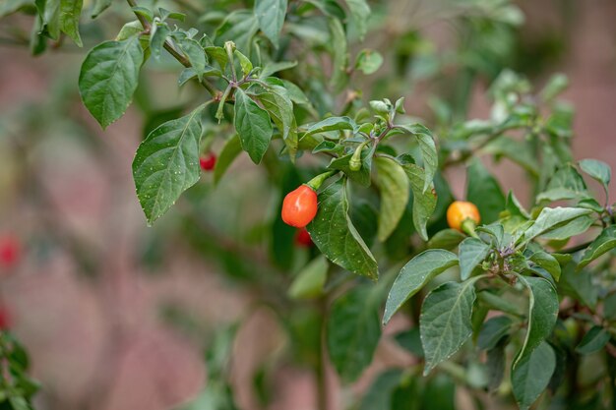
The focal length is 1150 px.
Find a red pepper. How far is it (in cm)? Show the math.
Location: (299, 206)
Opposite edges: (291, 225), (308, 186)
Apparent size = sqrt((308 - 291)^2 + (225 - 186)^2) = 43 px
True size ≈ 1.8 cm
Distance = focal length * true size / apparent size = 1150 * 1.8 / 43 = 48.1 cm
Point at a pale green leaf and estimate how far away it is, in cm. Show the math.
Location: (340, 233)
Opposite edges: (322, 192), (359, 274)
Apparent size = sqrt((359 - 322)^2 + (274 - 192)^2) = 90 px
True size ≈ 3.9 cm
Distance = focal length * true size / apparent size = 1150 * 3.9 / 90 = 49.8 cm
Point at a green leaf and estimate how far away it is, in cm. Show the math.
Location: (167, 164)
Opposite edges: (148, 223), (200, 106)
Apparent size = sqrt((200 - 148)^2 + (223 - 106)^2) = 128 px
True size ≈ 5.4 cm
Distance = focal length * true size / apparent size = 1150 * 5.4 / 128 = 48.5 cm
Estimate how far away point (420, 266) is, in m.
0.481
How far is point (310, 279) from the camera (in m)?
0.651
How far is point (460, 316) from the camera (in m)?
0.477
